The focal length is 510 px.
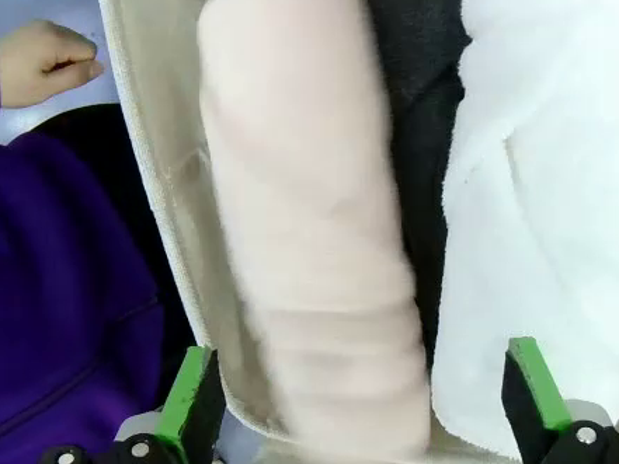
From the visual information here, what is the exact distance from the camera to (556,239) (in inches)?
5.26

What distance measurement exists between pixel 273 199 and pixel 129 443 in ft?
0.376

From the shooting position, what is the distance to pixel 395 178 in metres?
0.222

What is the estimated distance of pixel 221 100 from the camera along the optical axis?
18.6 cm

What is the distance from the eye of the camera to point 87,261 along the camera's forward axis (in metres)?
0.409

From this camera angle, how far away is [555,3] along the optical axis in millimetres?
114

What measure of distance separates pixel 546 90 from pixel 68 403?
401mm

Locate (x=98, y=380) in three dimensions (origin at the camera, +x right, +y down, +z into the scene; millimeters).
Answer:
(-182, 127, 399)

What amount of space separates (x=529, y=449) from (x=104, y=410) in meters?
0.385

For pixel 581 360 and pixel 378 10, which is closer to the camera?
pixel 581 360

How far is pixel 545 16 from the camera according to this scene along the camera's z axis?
0.117 metres

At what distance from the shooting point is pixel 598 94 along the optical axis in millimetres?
117

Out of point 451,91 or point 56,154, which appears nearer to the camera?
point 451,91

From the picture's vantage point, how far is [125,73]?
201 mm

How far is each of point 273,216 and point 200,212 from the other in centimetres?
6.0

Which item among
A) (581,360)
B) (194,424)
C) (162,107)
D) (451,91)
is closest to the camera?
(194,424)

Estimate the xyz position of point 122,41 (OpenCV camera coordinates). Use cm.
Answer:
(-8.1, -8.0, 19.6)

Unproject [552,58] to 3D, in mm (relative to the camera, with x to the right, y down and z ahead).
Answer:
(64, -46, 119)

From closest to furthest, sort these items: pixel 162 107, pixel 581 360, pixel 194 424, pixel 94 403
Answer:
pixel 194 424
pixel 581 360
pixel 162 107
pixel 94 403

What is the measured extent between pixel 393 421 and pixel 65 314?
28.4 cm

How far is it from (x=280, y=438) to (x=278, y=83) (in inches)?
7.60

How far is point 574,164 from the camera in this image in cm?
12.5

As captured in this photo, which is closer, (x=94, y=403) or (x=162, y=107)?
(x=162, y=107)
